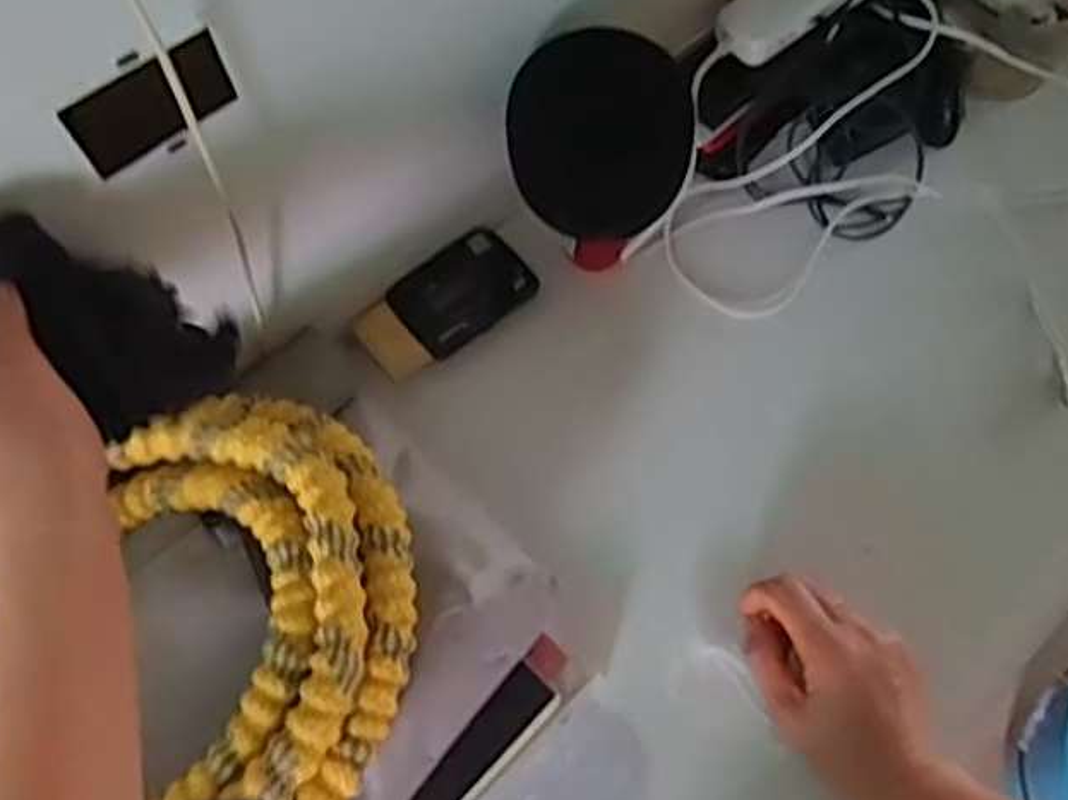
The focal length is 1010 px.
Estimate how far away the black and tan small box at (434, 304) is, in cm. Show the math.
Edges: (370, 355), (516, 252)
True span ≈ 12.2 cm
Span in the image = √((516 - 370)² + (355 - 252)²) = 179 px
Distance = focal length · true span / span in the image = 1010 · 12.2 / 179 = 68.8 cm
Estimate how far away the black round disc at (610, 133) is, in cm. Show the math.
Edges: (596, 27), (596, 240)
True span ≈ 12.9 cm
Span in the image = 240 - 27 = 213 px
Distance = focal length · true span / span in the image = 1010 · 12.9 / 213 = 61.2 cm
